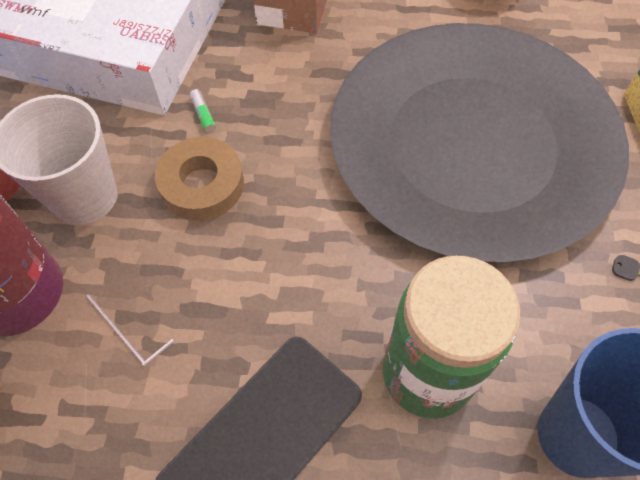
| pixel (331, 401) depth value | 44.3 centimetres |
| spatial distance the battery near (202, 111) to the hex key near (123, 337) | 21.3 centimetres |
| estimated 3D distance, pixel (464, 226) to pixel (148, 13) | 33.1 centimetres |
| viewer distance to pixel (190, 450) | 42.8 centimetres |
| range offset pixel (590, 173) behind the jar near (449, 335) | 19.1 centimetres |
